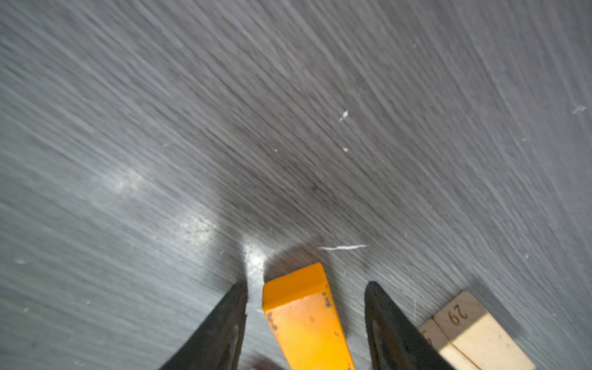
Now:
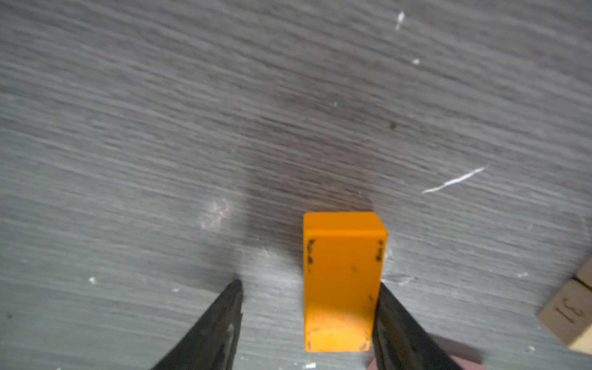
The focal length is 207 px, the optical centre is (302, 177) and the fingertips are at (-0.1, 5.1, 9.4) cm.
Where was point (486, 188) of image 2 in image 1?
[364, 261]
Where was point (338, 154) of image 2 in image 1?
[264, 191]
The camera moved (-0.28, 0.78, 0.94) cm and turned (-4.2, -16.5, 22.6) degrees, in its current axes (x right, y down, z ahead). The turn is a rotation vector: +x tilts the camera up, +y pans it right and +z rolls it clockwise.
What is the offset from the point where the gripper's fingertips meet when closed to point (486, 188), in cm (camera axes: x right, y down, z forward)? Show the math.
Match in image 1: (364, 261)
Lens distortion: small, but non-square pixels can throw off triangulation
Estimated depth ~ 8.1 cm
Right of the camera = (x - centre x) * depth / focal length = (486 - 302) * 8.1 / 207 = 7.2 cm
Down from the camera = (y - centre y) * depth / focal length = (188 - 177) * 8.1 / 207 = 0.4 cm
From the fingertips = (right, down, depth) - fingertips = (7.2, 0.4, 8.1) - (-0.1, 5.1, 9.4) = (7.3, -4.7, -1.3) cm
If I closed now, would that point be between the fingertips? no
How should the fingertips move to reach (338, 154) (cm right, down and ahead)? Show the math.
Match in image 1: (264, 191)
Lens distortion: small, but non-square pixels can throw off triangulation
Estimated depth ~ 7.5 cm
Right of the camera = (x - centre x) * depth / focal length = (338 - 302) * 7.5 / 207 = 1.3 cm
Down from the camera = (y - centre y) * depth / focal length = (154 - 177) * 7.5 / 207 = -0.8 cm
From the fingertips = (right, down, depth) - fingertips = (1.3, -0.8, 7.5) - (-0.1, 5.1, 9.4) = (1.4, -5.9, -1.9) cm
If I closed now, would that point be between the fingertips? no
